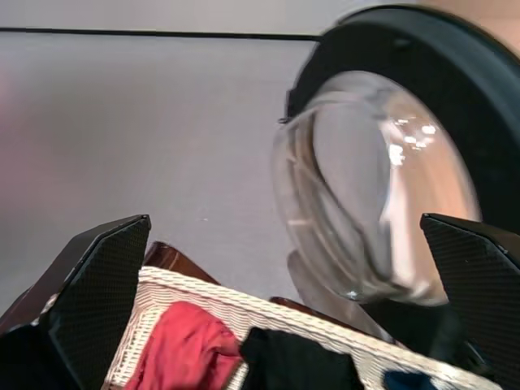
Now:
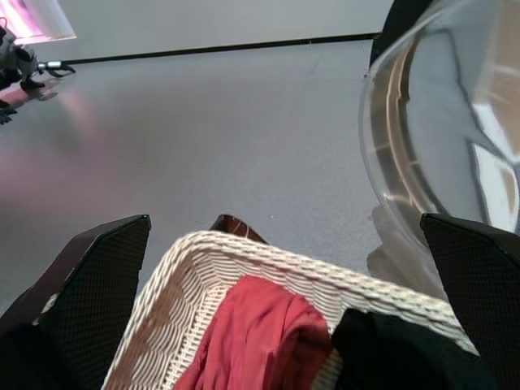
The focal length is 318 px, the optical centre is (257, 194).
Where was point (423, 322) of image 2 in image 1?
[304, 332]
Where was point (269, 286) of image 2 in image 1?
[194, 312]
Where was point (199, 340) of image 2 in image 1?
[138, 355]
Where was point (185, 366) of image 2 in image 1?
[127, 377]
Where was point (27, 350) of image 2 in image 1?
on the gripper
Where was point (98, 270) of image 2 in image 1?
on the gripper
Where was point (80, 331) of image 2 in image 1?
on the gripper
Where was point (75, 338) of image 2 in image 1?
on the gripper
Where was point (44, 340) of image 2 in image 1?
on the gripper
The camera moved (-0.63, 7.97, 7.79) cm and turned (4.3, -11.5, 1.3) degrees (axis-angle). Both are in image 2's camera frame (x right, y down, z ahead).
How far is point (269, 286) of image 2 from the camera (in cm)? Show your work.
Same point in image 1: (194, 312)
Lens distortion: small
With the camera's turn undone = (194, 312) rotated by (-4.3, 11.5, -1.3) degrees = (261, 338)
Parallax in y = 338 - 286 = 52 px
Pixels from centre = 338 - 194 = 144 px
Depth = (focal length · move down - pixels from centre · move ahead) / parallax = (318 · 7.97 - 144 · 7.79) / 52 = (2534.46 - 1121.76) / 52 = 1412.7 / 52 = 27.2 cm
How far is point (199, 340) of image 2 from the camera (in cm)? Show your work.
Same point in image 1: (138, 355)
Lens distortion: small
With the camera's turn undone = (138, 355) rotated by (-4.3, 11.5, -1.3) degrees = (207, 379)
Parallax in y = 379 - 340 = 39 px
Pixels from centre = 379 - 194 = 185 px
Depth = (focal length · move down - pixels from centre · move ahead) / parallax = (318 · 7.97 - 185 · 7.79) / 39 = (2534.46 - 1441.15) / 39 = 1093.31 / 39 = 28.0 cm
